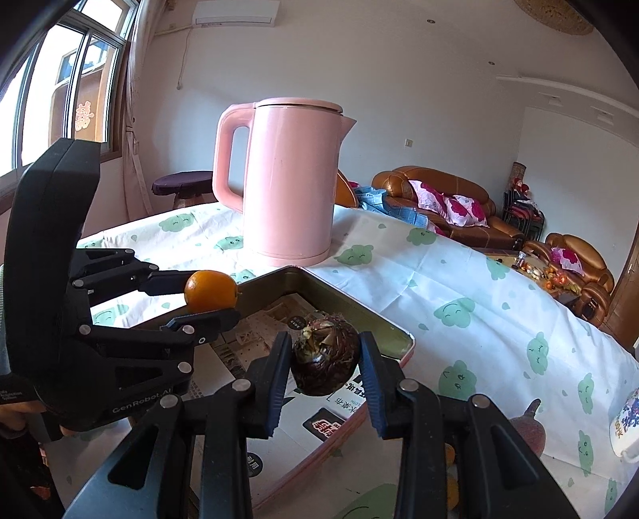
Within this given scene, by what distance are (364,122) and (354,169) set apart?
551 mm

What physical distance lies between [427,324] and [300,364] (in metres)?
0.216

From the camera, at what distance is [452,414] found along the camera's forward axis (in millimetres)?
61

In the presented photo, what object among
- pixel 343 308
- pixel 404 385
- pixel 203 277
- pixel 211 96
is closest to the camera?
pixel 404 385

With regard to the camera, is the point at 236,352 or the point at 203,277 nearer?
the point at 203,277

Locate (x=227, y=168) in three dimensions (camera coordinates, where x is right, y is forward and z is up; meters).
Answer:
(-0.145, 0.327, 0.162)

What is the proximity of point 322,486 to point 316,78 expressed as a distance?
2.682m

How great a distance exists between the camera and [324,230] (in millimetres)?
349

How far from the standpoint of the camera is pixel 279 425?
0.489 ft

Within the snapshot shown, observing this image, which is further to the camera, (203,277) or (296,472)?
(203,277)

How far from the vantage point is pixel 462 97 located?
7.329 ft

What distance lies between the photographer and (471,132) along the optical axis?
8.365 feet

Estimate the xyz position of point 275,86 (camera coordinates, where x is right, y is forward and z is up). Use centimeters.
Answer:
(-44.5, 178.2, 177.6)

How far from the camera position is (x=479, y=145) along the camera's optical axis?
2.679m

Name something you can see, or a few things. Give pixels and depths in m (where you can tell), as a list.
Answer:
- reddish fruit (527, 429)
- orange (211, 290): 0.152 m
- dark brown scaly fruit (324, 359): 0.101 m

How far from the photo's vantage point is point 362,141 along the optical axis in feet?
7.646

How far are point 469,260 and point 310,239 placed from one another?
0.240 m

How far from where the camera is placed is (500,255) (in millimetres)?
1549
